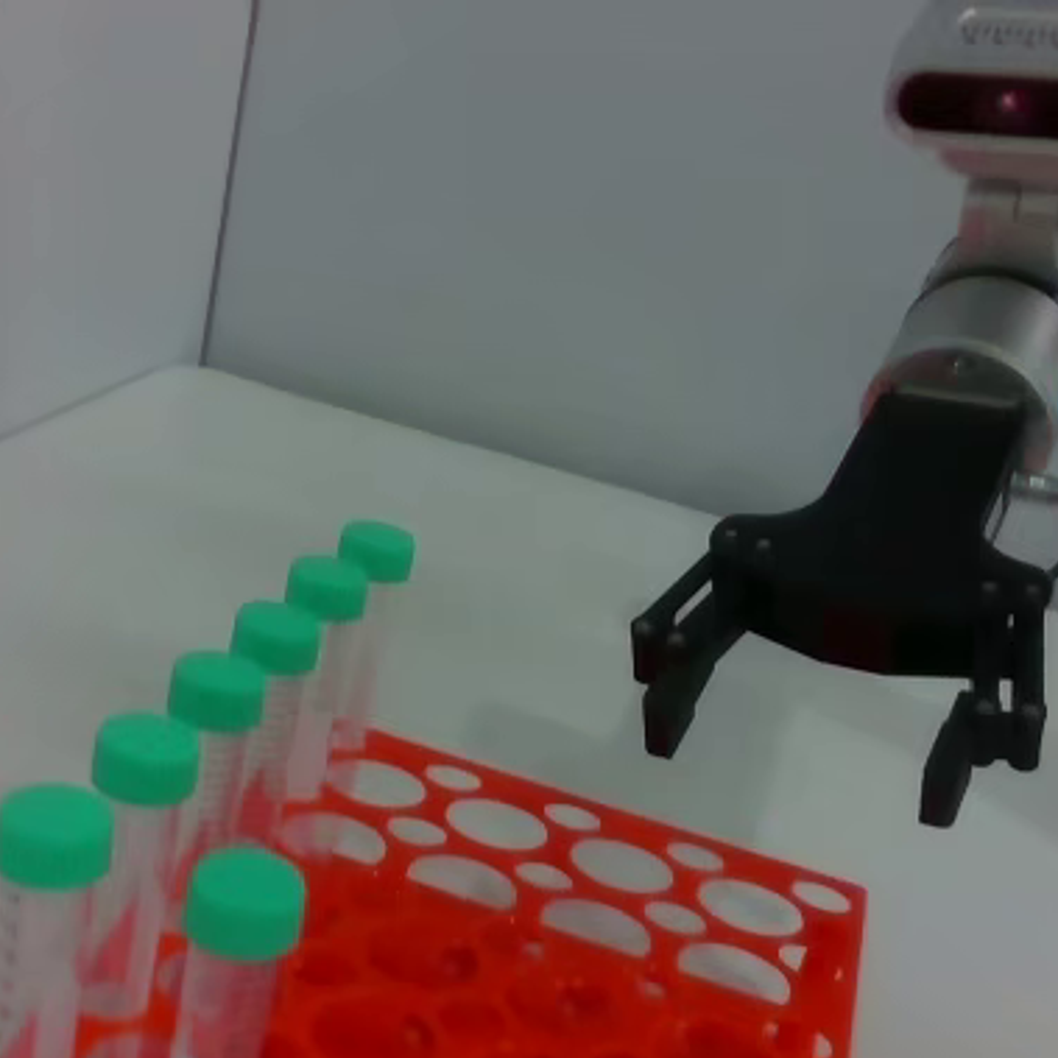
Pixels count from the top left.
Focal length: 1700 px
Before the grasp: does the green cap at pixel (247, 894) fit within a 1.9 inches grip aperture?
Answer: Yes
